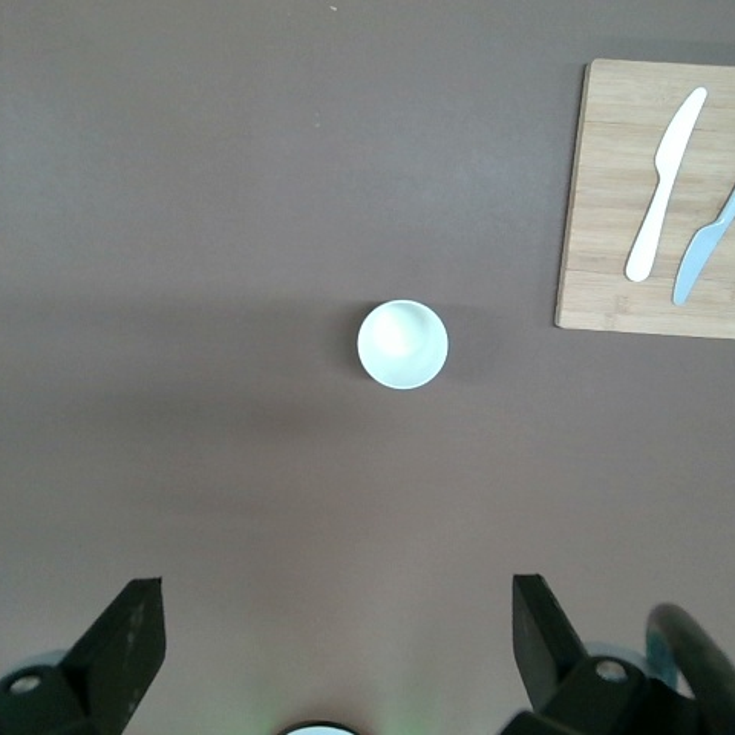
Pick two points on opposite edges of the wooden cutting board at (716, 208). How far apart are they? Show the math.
Actual span ≈ 23.8 cm
Edge pixels: (709, 335), (725, 68)
Span in pixels = √((725 - 709)² + (335 - 68)²) = 267 px
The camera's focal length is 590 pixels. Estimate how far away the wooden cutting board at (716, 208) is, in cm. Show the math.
Depth = focal length · actual span / span in pixels = 590 · 23.8 / 267 = 52.6 cm
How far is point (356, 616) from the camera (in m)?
0.646
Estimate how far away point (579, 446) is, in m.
0.602
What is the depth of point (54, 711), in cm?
9.6
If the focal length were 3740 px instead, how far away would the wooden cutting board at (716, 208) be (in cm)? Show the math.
Depth = focal length · actual span / span in pixels = 3740 · 23.8 / 267 = 333.4 cm
